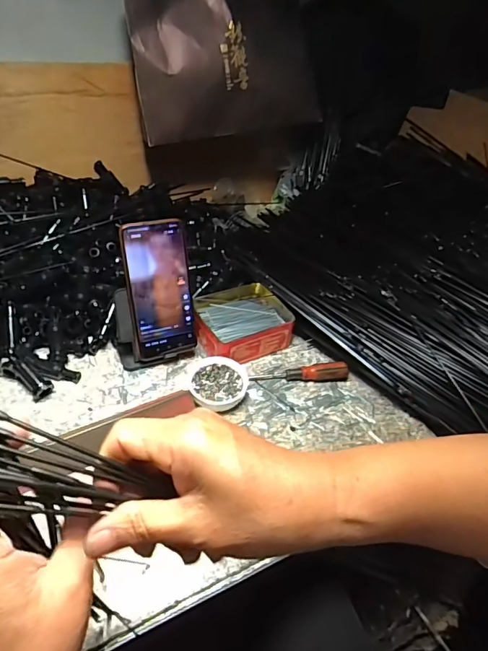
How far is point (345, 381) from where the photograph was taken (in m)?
0.60

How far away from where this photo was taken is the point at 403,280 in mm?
592

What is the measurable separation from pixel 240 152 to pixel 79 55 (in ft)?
0.98

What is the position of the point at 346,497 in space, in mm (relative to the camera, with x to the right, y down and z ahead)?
(50, 84, 217)

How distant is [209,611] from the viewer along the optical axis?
56.3 centimetres

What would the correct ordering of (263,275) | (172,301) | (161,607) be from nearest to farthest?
1. (161,607)
2. (172,301)
3. (263,275)

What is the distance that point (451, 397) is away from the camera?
19.96 inches

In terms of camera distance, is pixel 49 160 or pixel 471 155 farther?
pixel 471 155

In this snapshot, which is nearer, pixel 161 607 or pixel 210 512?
pixel 210 512

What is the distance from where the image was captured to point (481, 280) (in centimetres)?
55.1

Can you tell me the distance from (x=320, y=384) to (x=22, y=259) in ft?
1.40

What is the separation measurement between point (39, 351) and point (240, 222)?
1.246ft

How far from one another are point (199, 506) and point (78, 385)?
37.8cm

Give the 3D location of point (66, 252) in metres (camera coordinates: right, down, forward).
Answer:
(-0.246, -0.100, 0.615)

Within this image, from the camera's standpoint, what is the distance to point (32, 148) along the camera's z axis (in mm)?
651

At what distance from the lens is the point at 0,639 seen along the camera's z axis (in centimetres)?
18.9

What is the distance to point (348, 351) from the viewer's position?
570 millimetres

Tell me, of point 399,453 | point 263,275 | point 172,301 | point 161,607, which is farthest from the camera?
point 263,275

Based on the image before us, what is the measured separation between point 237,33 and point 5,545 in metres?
0.67

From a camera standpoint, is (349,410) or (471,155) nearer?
(349,410)

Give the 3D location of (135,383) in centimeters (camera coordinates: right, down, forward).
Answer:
(-13.6, 7.3, 55.7)

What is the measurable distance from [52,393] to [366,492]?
16.61 inches

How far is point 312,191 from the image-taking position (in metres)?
0.77
